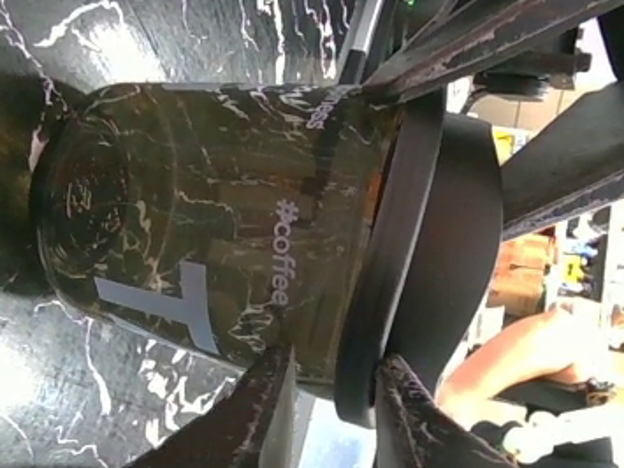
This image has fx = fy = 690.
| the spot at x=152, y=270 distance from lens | 15.5 cm |
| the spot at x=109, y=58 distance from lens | 20.0 cm |
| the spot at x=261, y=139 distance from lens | 14.9 cm |
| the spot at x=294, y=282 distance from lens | 13.8 cm |
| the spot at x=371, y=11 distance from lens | 50.8 cm |
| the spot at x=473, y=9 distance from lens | 14.4 cm |
